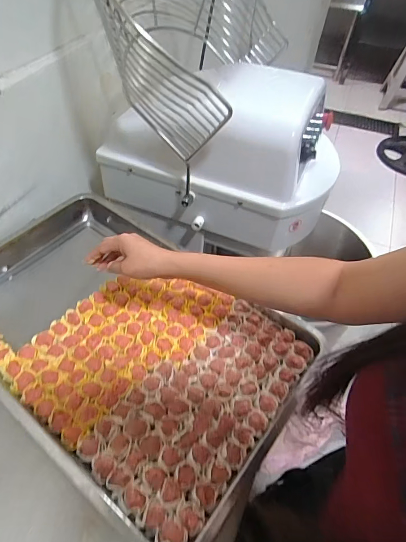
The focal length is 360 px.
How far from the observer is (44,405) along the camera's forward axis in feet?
1.577

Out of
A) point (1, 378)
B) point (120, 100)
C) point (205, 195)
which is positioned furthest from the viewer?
point (120, 100)

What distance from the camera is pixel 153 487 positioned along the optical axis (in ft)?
1.412

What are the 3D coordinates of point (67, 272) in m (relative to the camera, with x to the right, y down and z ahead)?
(-0.281, 0.005, 0.718)

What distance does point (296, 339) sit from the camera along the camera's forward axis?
1.901 ft

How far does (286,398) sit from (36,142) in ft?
2.158

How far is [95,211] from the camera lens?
762 millimetres

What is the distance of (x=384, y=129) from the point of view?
239.7 cm

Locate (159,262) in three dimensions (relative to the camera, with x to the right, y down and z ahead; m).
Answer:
(-0.059, -0.010, 0.471)

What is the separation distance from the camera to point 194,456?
45.4cm

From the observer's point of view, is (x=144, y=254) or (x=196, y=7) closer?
(x=144, y=254)

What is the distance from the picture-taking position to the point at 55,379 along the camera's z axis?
0.506m

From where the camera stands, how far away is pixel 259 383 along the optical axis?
52.6 centimetres

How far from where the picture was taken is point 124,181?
2.721 feet

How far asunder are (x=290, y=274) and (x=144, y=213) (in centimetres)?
55.0

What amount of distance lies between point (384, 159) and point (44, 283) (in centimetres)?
216.2

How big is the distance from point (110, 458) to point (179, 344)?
191 millimetres

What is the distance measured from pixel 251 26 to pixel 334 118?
1.704 metres

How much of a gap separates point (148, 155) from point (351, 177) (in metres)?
1.624

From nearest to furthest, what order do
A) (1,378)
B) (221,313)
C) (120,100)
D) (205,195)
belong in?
1. (1,378)
2. (221,313)
3. (205,195)
4. (120,100)

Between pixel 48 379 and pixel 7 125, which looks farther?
pixel 7 125

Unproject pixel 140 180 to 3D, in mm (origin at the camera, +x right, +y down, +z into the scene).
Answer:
(-144, -204, 812)
